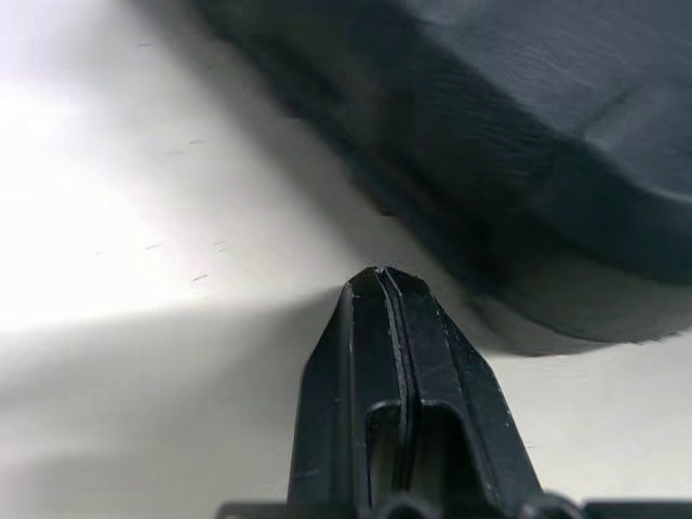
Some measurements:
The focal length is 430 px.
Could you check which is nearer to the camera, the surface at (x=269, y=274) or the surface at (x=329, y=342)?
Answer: The surface at (x=329, y=342)
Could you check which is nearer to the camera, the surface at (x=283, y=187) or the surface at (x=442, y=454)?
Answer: The surface at (x=442, y=454)
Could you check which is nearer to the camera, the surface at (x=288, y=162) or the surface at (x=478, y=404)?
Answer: The surface at (x=478, y=404)
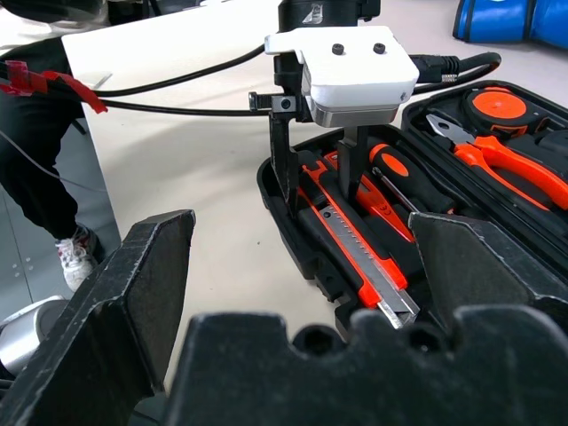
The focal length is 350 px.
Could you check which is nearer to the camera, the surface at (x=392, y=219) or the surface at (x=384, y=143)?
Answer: The surface at (x=392, y=219)
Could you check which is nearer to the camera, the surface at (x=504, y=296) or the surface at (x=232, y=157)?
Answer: The surface at (x=504, y=296)
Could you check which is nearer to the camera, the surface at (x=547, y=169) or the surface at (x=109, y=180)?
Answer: The surface at (x=547, y=169)
